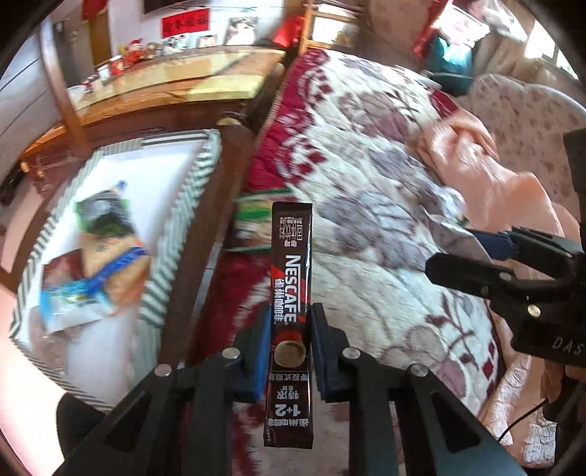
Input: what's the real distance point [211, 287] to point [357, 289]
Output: Somewhere around 136 millimetres.
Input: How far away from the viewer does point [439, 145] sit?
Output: Looks like 356 millimetres.
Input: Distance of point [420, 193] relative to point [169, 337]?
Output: 380 millimetres or so.
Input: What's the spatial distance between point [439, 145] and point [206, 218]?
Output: That's roughly 462 millimetres.
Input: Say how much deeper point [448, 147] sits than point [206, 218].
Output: Point [448, 147] sits 132 millimetres further back.
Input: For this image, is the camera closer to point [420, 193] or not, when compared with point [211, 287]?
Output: no
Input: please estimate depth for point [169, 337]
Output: Point [169, 337] sits about 156 millimetres away.
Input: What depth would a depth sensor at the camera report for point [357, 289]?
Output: Point [357, 289] sits about 206 millimetres away.
